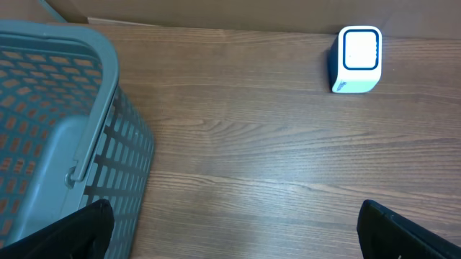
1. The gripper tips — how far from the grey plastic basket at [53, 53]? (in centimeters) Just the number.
35.4
